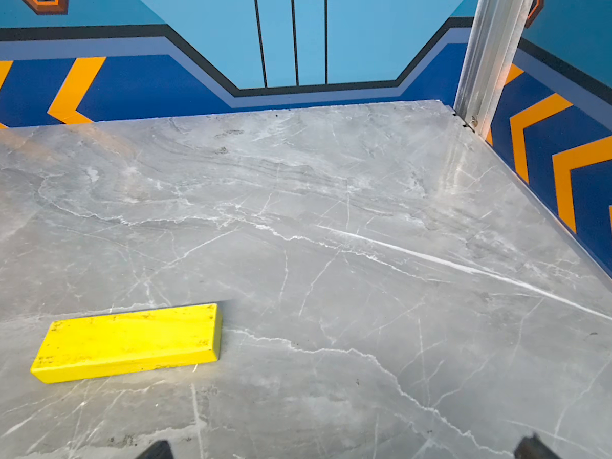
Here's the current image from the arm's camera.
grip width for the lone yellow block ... 3.3 cm
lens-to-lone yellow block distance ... 18.7 cm
